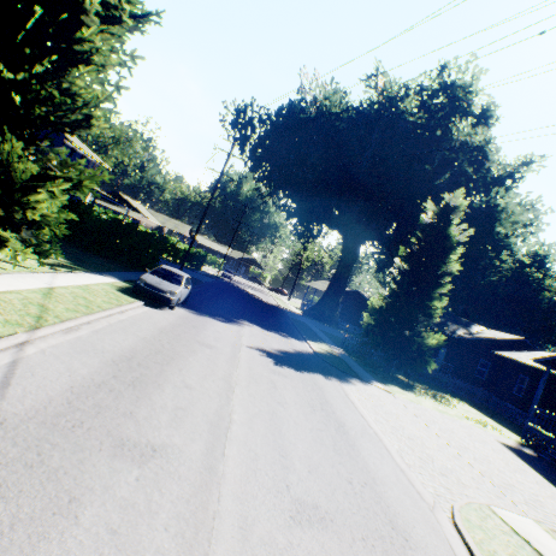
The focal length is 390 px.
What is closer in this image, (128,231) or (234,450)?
(234,450)

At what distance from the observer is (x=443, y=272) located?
2635 cm

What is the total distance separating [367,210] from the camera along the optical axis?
4516 centimetres

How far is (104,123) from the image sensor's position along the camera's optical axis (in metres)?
15.0

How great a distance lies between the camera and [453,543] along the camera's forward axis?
662 centimetres

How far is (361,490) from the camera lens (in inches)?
286

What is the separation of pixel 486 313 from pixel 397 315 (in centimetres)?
3372

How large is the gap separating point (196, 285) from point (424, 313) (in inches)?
709

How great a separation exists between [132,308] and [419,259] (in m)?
19.0

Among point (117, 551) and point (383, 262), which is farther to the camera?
point (383, 262)

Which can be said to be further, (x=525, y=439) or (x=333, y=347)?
(x=333, y=347)

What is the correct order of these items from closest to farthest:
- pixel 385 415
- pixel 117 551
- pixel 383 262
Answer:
pixel 117 551 → pixel 385 415 → pixel 383 262

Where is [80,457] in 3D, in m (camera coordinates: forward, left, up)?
(5.08, 2.50, -2.29)

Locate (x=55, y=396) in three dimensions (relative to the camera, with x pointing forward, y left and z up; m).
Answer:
(6.37, 3.53, -1.89)

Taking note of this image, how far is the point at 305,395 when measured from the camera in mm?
12318

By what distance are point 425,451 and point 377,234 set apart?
135 ft

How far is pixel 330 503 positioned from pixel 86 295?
10.7 m

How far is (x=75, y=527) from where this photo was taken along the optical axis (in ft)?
13.1

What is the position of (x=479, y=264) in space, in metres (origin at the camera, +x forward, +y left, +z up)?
(56.22, -30.27, 2.11)

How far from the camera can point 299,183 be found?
45494 mm

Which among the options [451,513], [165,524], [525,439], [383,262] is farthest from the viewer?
[383,262]

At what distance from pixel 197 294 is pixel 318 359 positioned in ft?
36.9

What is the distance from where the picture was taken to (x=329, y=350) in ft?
82.9
